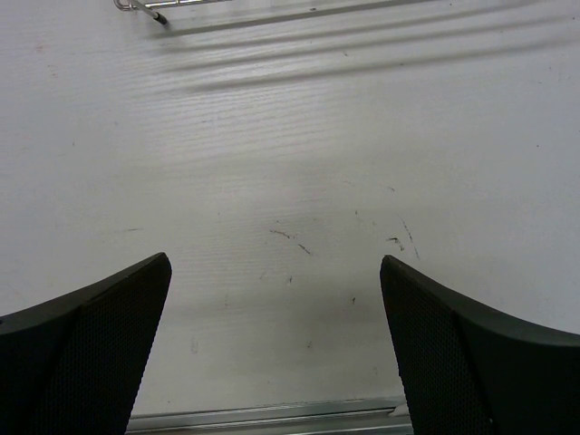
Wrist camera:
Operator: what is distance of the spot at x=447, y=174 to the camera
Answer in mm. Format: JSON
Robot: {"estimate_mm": 257}
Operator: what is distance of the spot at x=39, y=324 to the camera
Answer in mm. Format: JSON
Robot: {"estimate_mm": 75}
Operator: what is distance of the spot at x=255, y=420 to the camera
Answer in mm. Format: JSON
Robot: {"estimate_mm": 290}
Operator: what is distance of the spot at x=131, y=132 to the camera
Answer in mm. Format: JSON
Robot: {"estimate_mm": 264}
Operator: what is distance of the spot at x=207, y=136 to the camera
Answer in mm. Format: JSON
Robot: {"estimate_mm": 261}
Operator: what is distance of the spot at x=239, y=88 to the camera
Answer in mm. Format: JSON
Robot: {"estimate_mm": 256}
